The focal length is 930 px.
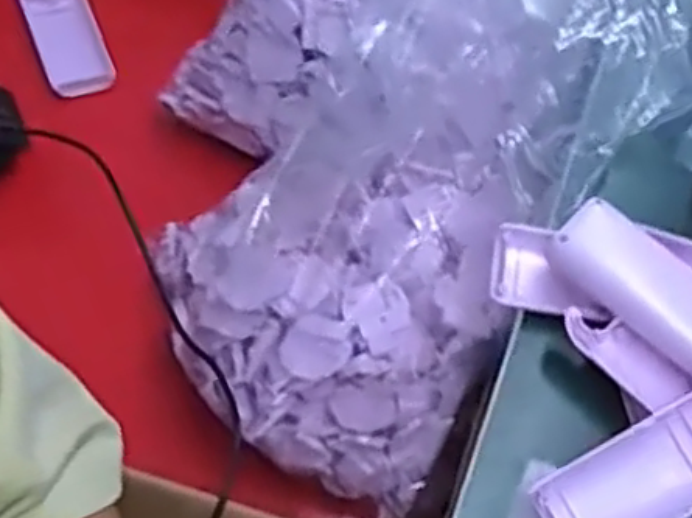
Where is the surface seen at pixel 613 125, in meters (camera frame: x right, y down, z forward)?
(0.139, -0.070, 0.470)

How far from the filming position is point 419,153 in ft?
1.939

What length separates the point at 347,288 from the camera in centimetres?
54.5

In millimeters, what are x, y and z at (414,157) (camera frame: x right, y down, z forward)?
(45, -63, 592)

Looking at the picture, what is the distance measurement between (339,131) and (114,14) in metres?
0.241

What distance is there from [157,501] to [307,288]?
0.136 metres

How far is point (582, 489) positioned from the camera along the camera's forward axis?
375 millimetres

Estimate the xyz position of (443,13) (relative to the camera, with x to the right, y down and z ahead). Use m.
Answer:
(0.062, -0.150, 0.576)

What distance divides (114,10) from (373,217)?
291mm

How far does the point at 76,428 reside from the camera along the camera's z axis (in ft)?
1.126

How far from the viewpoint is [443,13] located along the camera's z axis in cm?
57.6

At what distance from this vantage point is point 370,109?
0.587 m

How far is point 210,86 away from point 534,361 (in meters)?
0.317

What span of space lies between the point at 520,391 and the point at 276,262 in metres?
0.169

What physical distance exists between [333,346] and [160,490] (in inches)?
4.48

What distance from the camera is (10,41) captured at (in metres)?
0.718

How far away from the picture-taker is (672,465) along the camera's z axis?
37.2 cm

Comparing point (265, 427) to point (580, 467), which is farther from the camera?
point (265, 427)

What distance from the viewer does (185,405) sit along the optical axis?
0.635 meters
